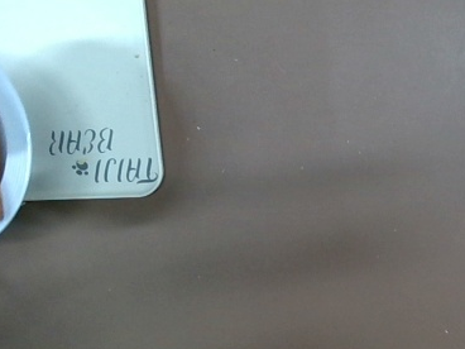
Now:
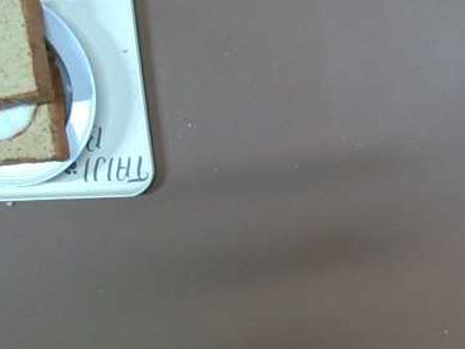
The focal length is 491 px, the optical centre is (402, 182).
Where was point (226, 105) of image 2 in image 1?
[234, 109]
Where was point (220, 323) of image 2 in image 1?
[225, 321]
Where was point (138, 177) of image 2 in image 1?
[147, 178]
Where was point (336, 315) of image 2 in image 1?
[339, 314]
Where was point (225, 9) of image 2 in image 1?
[234, 16]
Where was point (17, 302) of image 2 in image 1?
[27, 300]
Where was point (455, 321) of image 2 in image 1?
[455, 321]
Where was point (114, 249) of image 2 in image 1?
[123, 248]
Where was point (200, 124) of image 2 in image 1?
[208, 127]
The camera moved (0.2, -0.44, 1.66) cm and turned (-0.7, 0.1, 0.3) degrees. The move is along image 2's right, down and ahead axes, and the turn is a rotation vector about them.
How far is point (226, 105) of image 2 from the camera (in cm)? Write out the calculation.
In image 1: (234, 109)
Lens distortion: small
Without the rotation = (234, 109) rotated by (0.7, -0.1, -0.3) degrees = (232, 104)
Disparity in x = 232 - 226 = 6 px, too small to triangulate
Depth by eye ≈ 57.0 cm
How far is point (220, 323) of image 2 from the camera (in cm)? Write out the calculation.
In image 1: (225, 321)
Lens distortion: small
Without the rotation = (225, 321) rotated by (0.7, -0.1, -0.3) degrees = (225, 316)
Disparity in y = 316 - 323 = -7 px, too small to triangulate
Depth by eye ≈ 61.5 cm
